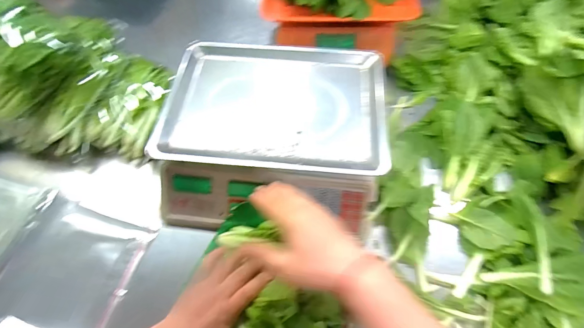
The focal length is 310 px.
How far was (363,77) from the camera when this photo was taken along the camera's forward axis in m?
0.514

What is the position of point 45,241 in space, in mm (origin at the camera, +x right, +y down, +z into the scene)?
(-394, 125, 490)

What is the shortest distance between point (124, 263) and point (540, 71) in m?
0.740

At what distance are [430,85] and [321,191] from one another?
35.9 cm

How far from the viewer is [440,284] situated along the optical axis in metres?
0.448

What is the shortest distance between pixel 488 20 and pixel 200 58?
0.632m

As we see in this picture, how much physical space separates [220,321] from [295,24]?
0.523m

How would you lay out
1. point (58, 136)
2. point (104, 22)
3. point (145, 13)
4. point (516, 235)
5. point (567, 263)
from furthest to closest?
point (145, 13) > point (104, 22) > point (58, 136) > point (516, 235) > point (567, 263)

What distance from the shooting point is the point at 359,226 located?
462mm

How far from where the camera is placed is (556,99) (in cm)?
49.5

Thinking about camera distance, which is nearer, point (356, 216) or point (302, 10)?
point (356, 216)

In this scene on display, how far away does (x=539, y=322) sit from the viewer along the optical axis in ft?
1.366

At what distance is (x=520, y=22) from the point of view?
0.589 metres

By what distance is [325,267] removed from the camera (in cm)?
27.5

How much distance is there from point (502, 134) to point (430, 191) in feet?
0.679

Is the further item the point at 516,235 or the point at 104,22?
the point at 104,22

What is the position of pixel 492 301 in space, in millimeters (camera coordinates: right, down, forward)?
(283, 195, 431)

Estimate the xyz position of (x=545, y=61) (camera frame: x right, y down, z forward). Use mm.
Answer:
(439, -179, 531)

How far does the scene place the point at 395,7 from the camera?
592 millimetres

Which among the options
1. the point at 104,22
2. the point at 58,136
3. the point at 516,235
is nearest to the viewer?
the point at 516,235

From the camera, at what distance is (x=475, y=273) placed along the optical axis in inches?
17.59

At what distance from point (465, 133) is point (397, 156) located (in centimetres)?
12.0

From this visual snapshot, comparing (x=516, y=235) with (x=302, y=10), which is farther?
(x=302, y=10)
